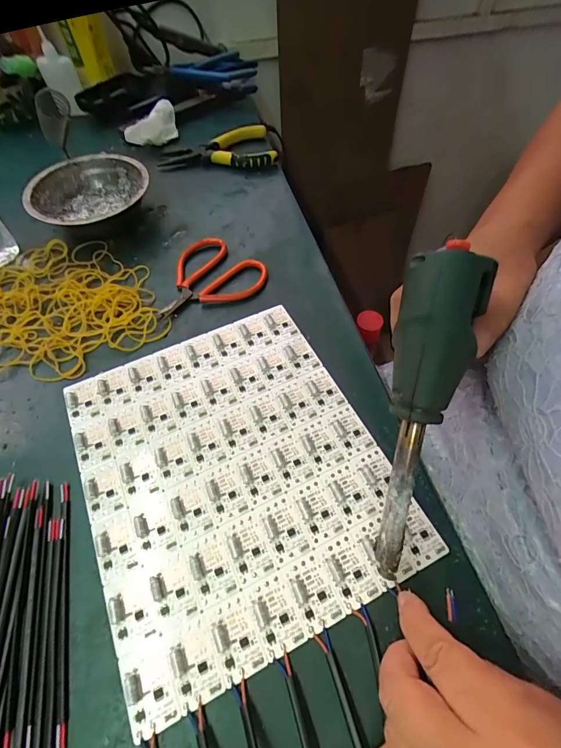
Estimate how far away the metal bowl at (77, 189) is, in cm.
41.0
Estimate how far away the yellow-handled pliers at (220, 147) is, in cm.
46.2
